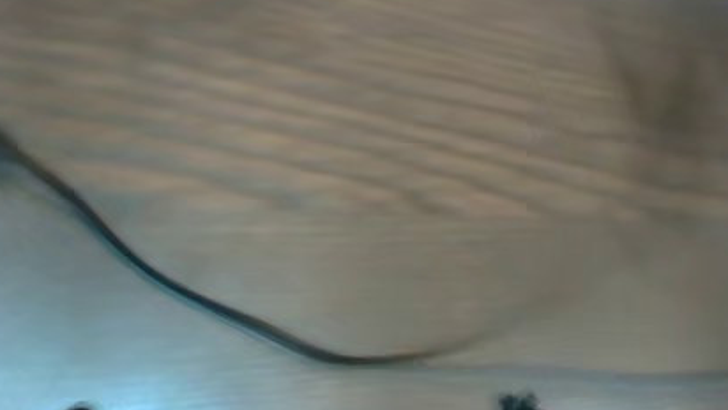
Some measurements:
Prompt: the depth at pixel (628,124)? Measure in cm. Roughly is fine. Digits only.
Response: 40

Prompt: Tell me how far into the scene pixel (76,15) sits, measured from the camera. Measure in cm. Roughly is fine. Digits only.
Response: 23

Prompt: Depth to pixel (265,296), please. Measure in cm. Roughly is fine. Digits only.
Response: 28

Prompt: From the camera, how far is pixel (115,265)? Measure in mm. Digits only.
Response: 245

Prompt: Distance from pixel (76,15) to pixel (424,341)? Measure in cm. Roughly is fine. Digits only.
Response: 24

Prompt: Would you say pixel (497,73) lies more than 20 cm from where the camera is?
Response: Yep.

